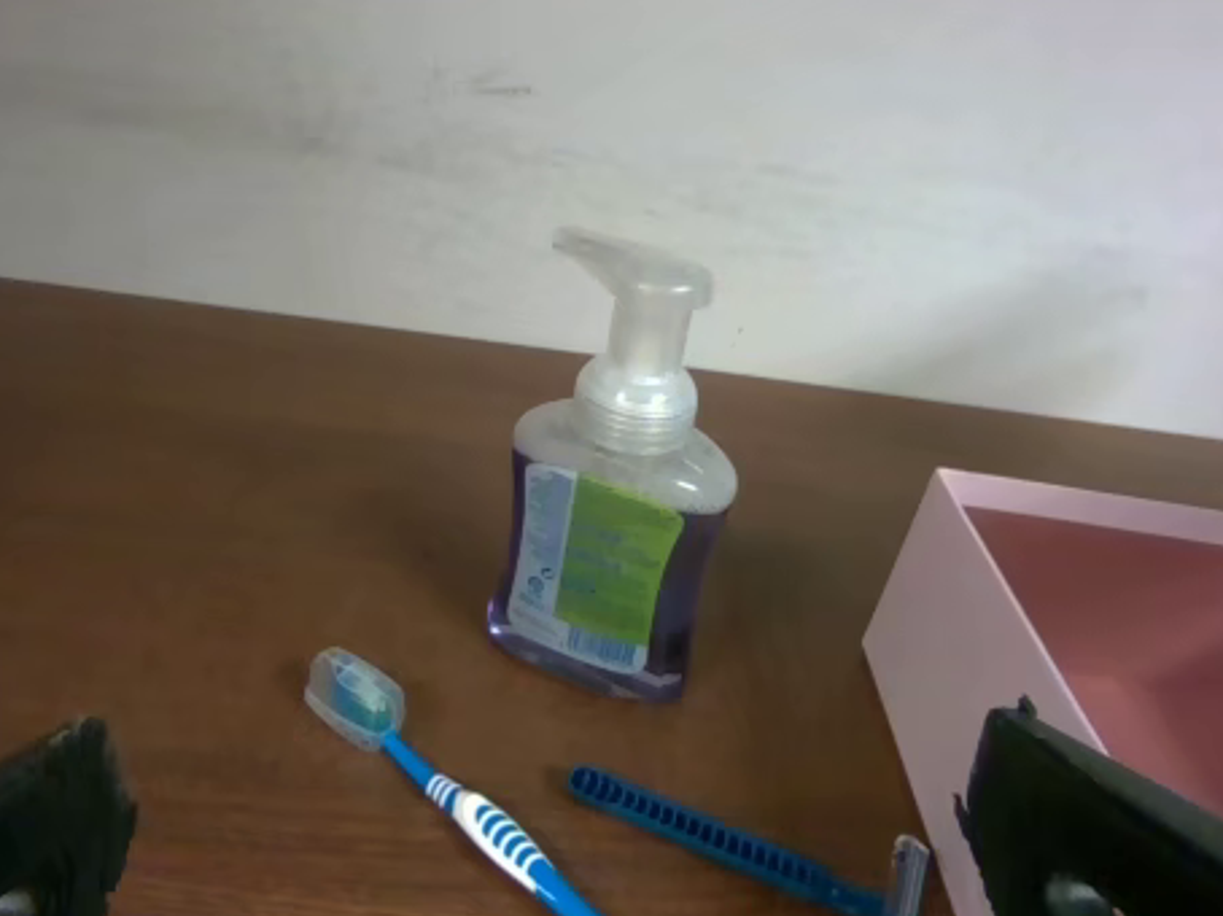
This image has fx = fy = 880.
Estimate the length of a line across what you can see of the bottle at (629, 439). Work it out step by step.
True span ~ 16.2 cm
Edges: (578, 679), (668, 257)
Span in the image = sqrt((668 - 578)**2 + (679 - 257)**2) = 431 px
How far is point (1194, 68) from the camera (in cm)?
53.0
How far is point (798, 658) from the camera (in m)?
0.38
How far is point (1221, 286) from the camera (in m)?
0.60
